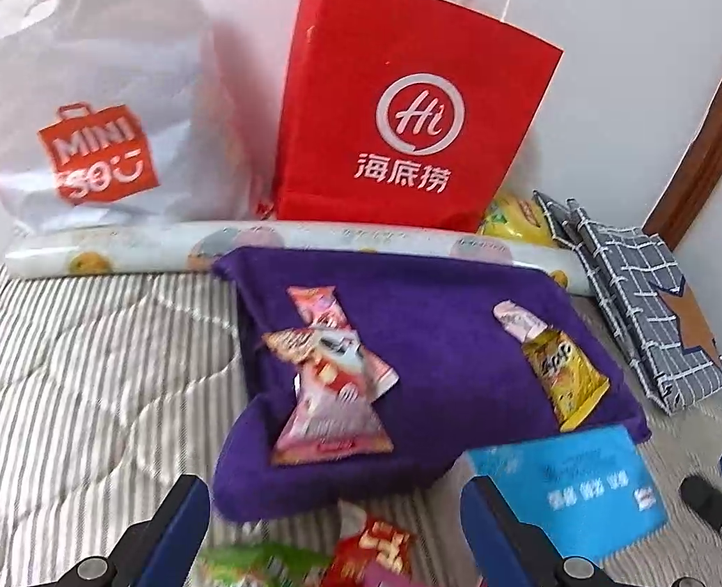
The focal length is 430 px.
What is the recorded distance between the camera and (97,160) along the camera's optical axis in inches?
11.50

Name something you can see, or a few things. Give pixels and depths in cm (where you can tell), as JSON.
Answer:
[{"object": "bed", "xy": [65, 417], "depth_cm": 22.5}, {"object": "white wall", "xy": [622, 26]}, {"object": "roll", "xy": [148, 253], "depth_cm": 32.8}, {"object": "red paper bag", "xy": [413, 103], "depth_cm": 36.9}, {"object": "towel", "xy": [434, 333], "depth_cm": 36.8}]

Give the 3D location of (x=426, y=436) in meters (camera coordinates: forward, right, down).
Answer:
(0.280, 0.046, 0.097)

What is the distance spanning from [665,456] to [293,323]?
393 mm

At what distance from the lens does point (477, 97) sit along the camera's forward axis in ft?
1.211

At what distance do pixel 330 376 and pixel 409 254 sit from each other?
196 millimetres

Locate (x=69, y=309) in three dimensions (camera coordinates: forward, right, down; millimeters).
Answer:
(294, -238, 3)

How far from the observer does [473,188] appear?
440 millimetres

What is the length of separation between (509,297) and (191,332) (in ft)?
1.033

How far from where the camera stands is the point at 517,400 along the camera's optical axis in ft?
1.091

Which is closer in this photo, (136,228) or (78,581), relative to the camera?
(78,581)

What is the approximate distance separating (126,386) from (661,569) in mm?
444

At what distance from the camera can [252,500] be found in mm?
199

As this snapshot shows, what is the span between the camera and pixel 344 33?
1.024ft

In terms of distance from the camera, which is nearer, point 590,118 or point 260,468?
point 260,468

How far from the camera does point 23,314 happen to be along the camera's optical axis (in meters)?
0.276

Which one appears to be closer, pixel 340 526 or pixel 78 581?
pixel 78 581

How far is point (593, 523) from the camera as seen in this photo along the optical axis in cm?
19.5
